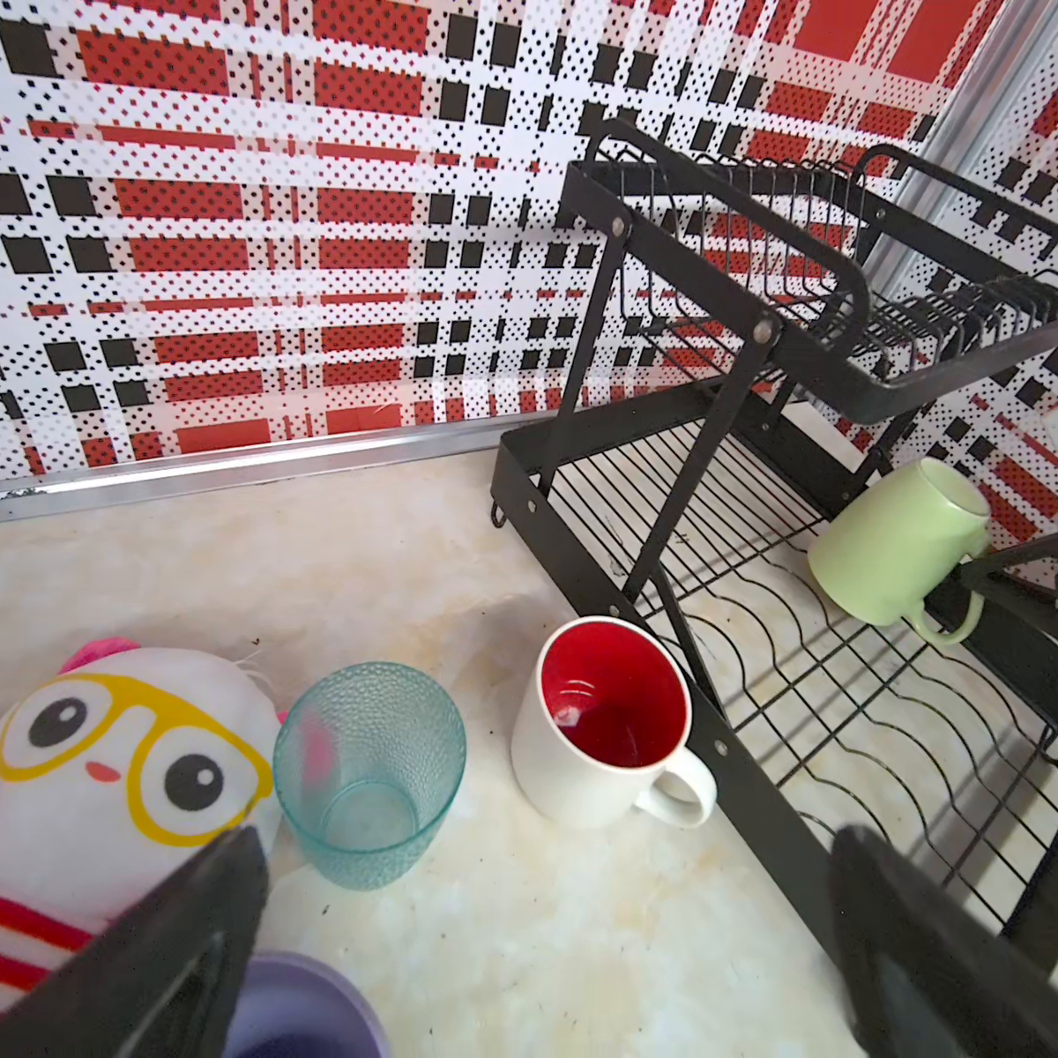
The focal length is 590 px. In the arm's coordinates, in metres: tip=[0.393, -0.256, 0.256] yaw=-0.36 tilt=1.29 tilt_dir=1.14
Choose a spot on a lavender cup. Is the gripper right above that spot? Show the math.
Lavender cup: at (300, 1009)
Where the gripper would land: below the image
Error right in the image ≈ -0.047 m
Error up in the image ≈ 0.006 m
Image right, in the arm's axes = (cos(yaw), sin(yaw)) = (cos(-0.36), sin(-0.36)) = (0.936, -0.352)
Image up, in the arm's axes = (-sin(yaw), cos(yaw)) = (0.352, 0.936)
Move = error right × image right + error up × image up = -0.047 × (0.936, -0.352) + 0.006 × (0.352, 0.936) = (-0.042, 0.022) m
Target = tip + move = (0.393, -0.256) + (-0.042, 0.022) = (0.351, -0.234) m
Distance to move = √((-0.042)² + 0.022²) = 0.047 m
Lined up (within 0.02 m)? 0.047 ≥ 0.02, so no
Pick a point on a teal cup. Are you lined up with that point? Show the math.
Teal cup: at (366, 779)
Where the gripper would land: below the image
Error right in the image ≈ -0.046 m
Error up in the image ≈ 0.114 m
Image right, in the arm's axes = (cos(yaw), sin(yaw)) = (cos(-0.36), sin(-0.36)) = (0.936, -0.352)
Image up, in the arm's axes = (-sin(yaw), cos(yaw)) = (0.352, 0.936)
Move = error right × image right + error up × image up = -0.046 × (0.936, -0.352) + 0.114 × (0.352, 0.936) = (-0.003, 0.123) m
Target = tip + move = (0.393, -0.256) + (-0.003, 0.123) = (0.390, -0.133) m
Distance to move = √((-0.003)² + 0.123²) = 0.123 m
Lined up (within 0.02 m)? 0.123 ≥ 0.02, so no
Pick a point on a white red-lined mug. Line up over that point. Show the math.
White red-lined mug: at (607, 726)
Where the gripper would land: below the image
Error right in the image ≈ 0.093 m
Error up in the image ≈ 0.155 m
Image right, in the arm's axes = (cos(yaw), sin(yaw)) = (cos(-0.36), sin(-0.36)) = (0.936, -0.352)
Image up, in the arm's axes = (-sin(yaw), cos(yaw)) = (0.352, 0.936)
Move = error right × image right + error up × image up = 0.093 × (0.936, -0.352) + 0.155 × (0.352, 0.936) = (0.142, 0.112) m
Target = tip + move = (0.393, -0.256) + (0.142, 0.112) = (0.535, -0.144) m
Distance to move = √(0.142² + 0.112²) = 0.181 m
Already lined up (within 0.02 m)? 0.181 ≥ 0.02, so no
